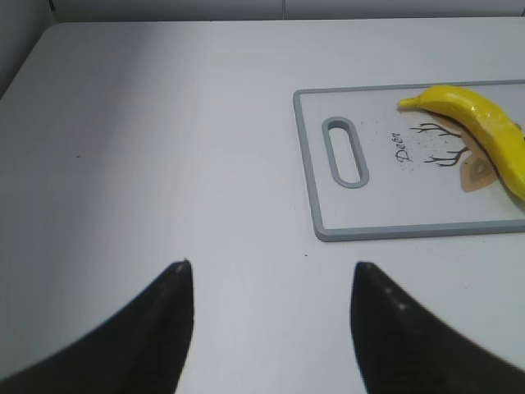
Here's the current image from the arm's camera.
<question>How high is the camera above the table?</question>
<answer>33.2 centimetres</answer>
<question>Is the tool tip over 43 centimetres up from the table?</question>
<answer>no</answer>
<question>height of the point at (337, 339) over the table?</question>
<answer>0.0 centimetres</answer>
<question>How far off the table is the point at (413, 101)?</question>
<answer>1.9 centimetres</answer>
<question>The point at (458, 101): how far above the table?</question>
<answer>3.4 centimetres</answer>
